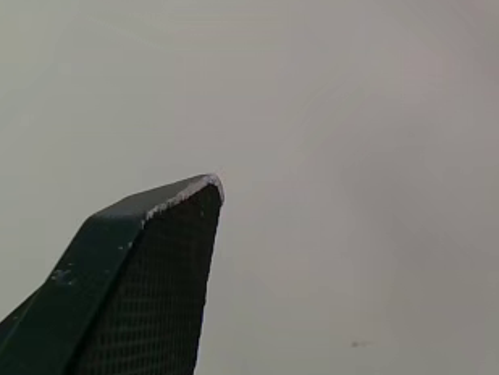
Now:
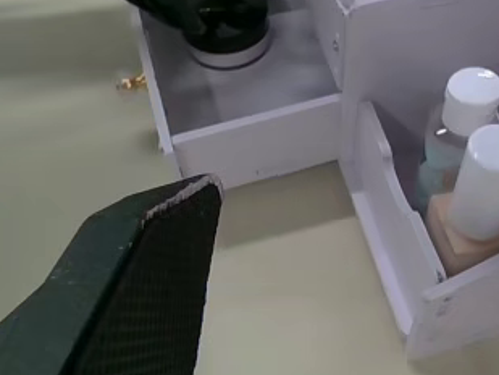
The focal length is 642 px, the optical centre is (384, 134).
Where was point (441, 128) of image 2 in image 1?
out of view
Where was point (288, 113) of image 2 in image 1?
out of view
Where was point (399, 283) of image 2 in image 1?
out of view
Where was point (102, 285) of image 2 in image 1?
on the gripper
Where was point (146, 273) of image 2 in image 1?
on the gripper
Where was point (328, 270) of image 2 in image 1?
out of view
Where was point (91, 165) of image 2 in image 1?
out of view
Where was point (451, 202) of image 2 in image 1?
out of view
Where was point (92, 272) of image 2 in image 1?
on the gripper
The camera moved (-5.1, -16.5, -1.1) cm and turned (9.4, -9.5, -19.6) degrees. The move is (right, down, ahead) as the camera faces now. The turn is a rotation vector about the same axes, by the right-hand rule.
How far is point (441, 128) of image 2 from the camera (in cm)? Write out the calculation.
In image 1: out of view, so can't triangulate
Depth by eye ≈ 26.7 cm
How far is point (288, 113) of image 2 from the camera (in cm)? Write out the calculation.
In image 1: out of view, so can't triangulate
Depth by eye ≈ 31.3 cm
